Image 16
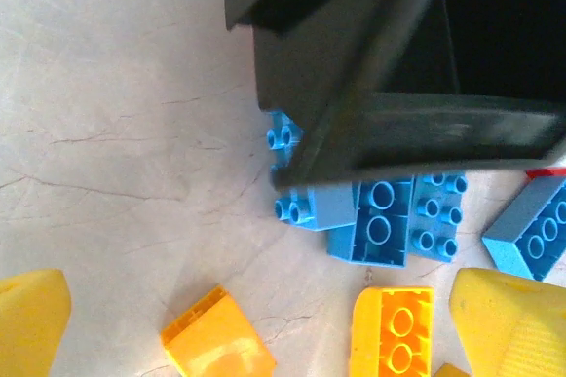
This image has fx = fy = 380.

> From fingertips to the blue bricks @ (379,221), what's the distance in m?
About 0.102 m
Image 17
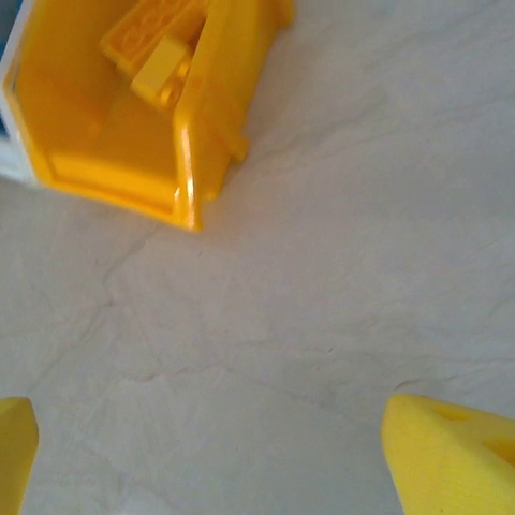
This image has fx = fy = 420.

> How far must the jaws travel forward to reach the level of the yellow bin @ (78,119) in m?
About 0.221 m
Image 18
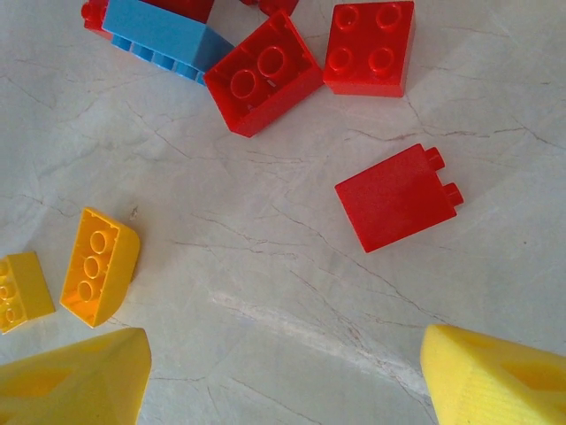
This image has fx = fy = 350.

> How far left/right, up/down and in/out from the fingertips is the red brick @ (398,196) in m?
Right by 0.046 m, up by 0.017 m and forward by 0.060 m
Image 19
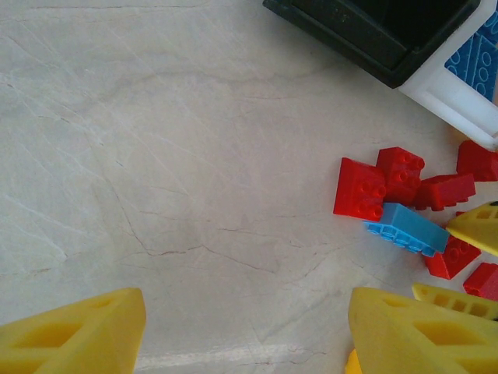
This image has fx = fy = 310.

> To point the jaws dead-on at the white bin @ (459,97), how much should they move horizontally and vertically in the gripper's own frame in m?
Right by 0.168 m and up by 0.032 m
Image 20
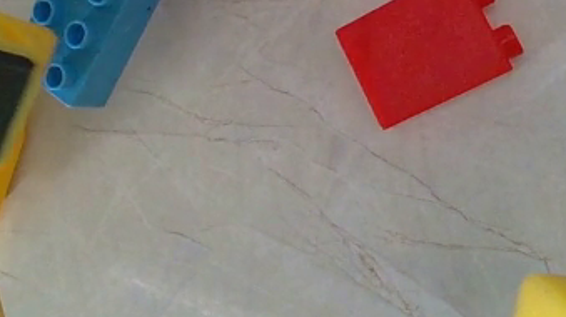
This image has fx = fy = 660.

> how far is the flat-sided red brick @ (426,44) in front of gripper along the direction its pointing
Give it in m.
About 0.095 m
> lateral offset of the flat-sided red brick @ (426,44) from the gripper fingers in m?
Right by 0.047 m
